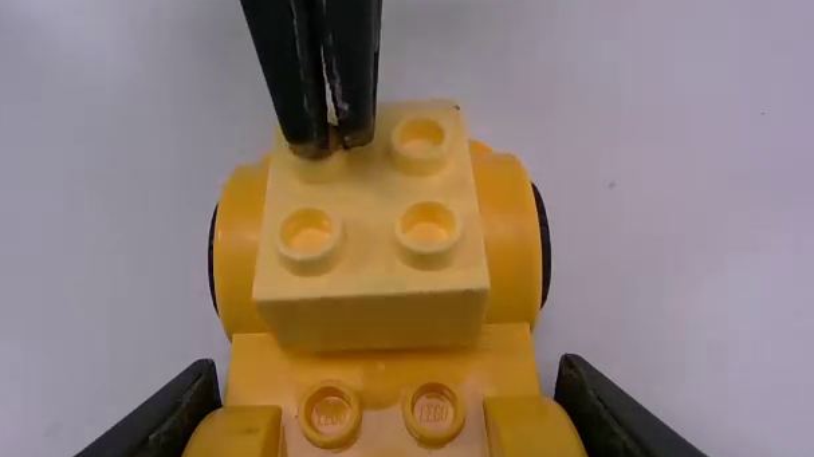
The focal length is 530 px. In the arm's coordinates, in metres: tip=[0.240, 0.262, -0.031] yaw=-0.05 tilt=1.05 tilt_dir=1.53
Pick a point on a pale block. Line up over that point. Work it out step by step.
Pale block: pixel (373, 323)
Going straight down, the gripper lands at: (390, 389)
Gap right in the image ≈ -0.001 m
Gap up in the image ≈ 0.003 m
Image right, in the arm's axes = (cos(yaw), sin(yaw)) = (cos(-0.05), sin(-0.05)) = (0.999, -0.050)
Image up, in the arm's axes = (-sin(yaw), cos(yaw)) = (0.050, 0.999)
Move = gap right * image right + gap up * image up = -0.001 * (0.999, -0.050) + 0.003 * (0.050, 0.999) = (-0.001, 0.003) m
Target = tip + move = (0.240, 0.262) + (-0.001, 0.003) = (0.239, 0.265) m
Length of the move = sqrt((-0.001)^2 + 0.003^2) = 0.003 m
Lined up before moving (within 0.02 m)? 0.003 < 0.02, so yes
